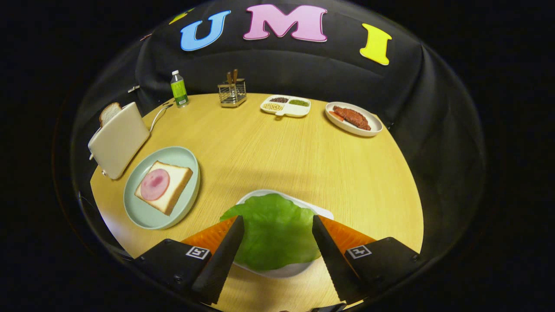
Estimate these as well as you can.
In this photo, of the pale woodgrain table at (x=277, y=147) and the point at (x=364, y=123), the more distant one is the point at (x=364, y=123).
In this photo, of the point at (x=315, y=142) and the point at (x=292, y=84), the one closer to the camera is the point at (x=315, y=142).
The point at (x=281, y=129) lies at roughly 0.369 m from the camera.
Relative to the camera, the point at (x=250, y=161) sits at a depth of 0.288 m.
In camera coordinates, the point at (x=243, y=159) has a depth of 0.291 m.
The range from the camera to the point at (x=313, y=118) is 0.415 m.
The actual distance between the point at (x=364, y=123) and the pale woodgrain table at (x=277, y=147) is close to 0.291 m.
